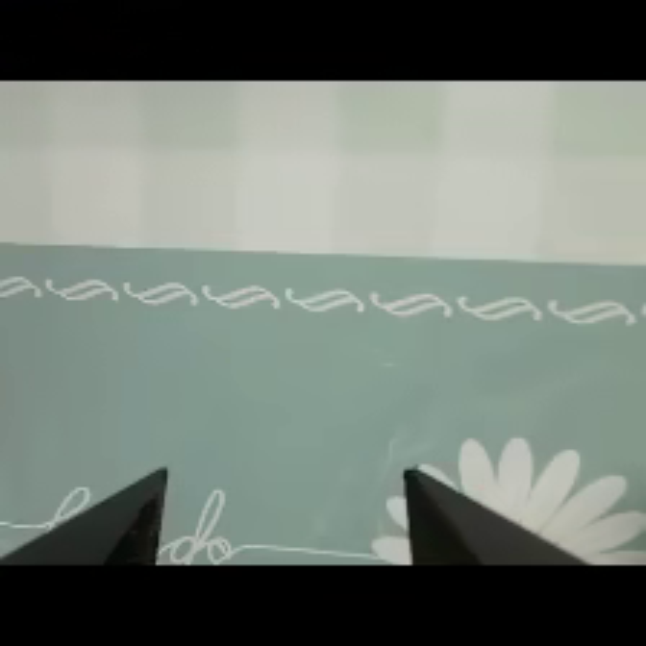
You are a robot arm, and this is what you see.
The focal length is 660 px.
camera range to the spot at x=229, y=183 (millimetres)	275
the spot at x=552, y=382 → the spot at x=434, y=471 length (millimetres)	65
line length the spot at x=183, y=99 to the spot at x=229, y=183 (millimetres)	37
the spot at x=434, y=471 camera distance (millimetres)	300
